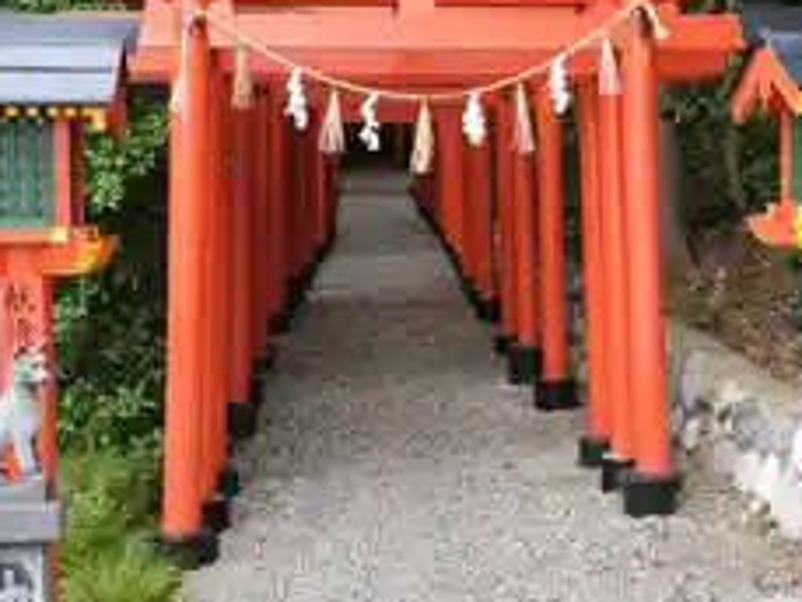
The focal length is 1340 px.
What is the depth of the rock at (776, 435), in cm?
778.5
